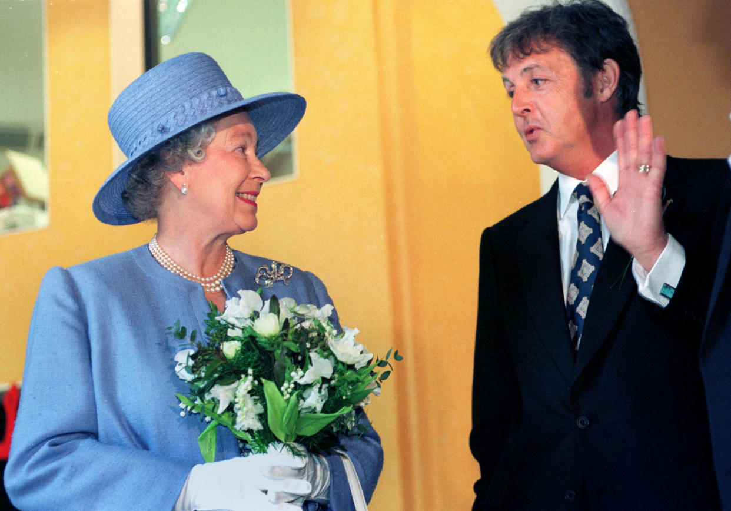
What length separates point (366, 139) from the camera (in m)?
3.12

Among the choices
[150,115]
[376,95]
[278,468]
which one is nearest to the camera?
[278,468]

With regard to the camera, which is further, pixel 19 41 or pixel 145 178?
pixel 19 41

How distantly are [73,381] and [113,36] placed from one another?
2.17 m

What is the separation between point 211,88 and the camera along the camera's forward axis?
2.05m

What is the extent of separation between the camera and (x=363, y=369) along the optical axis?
1.73 meters

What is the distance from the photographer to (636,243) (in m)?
1.79

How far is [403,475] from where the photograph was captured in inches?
116

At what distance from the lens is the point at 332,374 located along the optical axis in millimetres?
1693

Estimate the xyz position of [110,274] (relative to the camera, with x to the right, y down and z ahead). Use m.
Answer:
(-0.63, 0.05, 1.95)

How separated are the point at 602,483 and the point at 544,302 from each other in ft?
1.54

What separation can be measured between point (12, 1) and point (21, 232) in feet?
3.34

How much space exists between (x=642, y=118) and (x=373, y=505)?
5.86ft

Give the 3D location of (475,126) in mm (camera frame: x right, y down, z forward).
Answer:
(451, -526, 3207)

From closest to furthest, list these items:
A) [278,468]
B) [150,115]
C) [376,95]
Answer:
[278,468], [150,115], [376,95]

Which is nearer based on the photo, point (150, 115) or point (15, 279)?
point (150, 115)

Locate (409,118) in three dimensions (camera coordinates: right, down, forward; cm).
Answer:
(18, -55, 313)

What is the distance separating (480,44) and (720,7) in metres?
0.91

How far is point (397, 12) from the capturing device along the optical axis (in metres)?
3.16

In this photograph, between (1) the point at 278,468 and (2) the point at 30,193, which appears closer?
(1) the point at 278,468

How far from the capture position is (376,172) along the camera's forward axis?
3082 mm

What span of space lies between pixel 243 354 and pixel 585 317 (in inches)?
33.2

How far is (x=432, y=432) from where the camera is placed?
2988 millimetres
